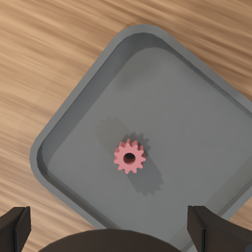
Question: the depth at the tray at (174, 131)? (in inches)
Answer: approx. 11.5in

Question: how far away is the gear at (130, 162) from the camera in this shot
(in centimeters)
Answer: approx. 28.9cm

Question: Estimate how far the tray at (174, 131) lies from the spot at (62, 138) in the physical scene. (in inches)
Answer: approx. 3.9in

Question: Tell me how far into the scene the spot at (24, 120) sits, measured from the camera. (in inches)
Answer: approx. 11.8in

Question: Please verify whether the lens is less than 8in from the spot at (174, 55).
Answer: no

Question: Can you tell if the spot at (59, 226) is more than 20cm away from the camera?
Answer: yes

